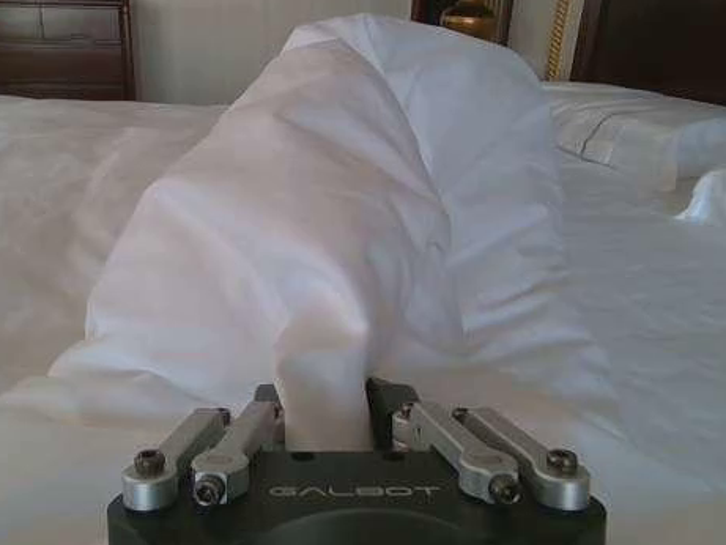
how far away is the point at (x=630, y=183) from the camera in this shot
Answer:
122 cm.
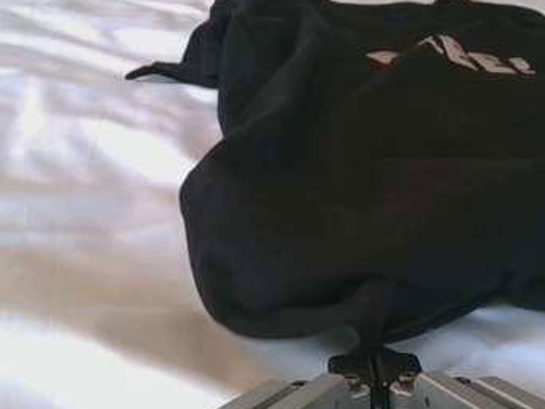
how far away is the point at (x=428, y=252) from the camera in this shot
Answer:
25 cm.
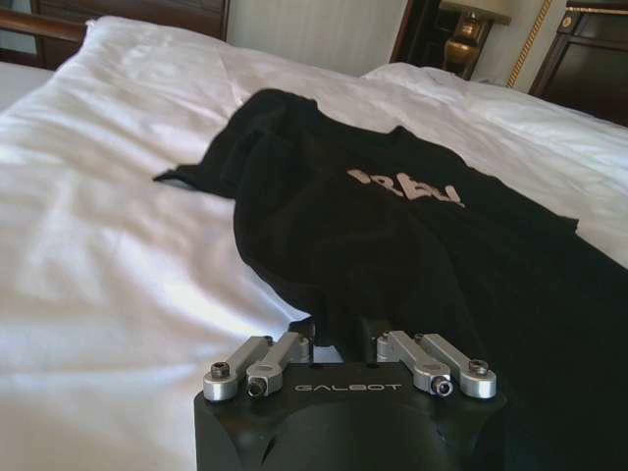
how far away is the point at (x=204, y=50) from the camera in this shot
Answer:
103 cm.
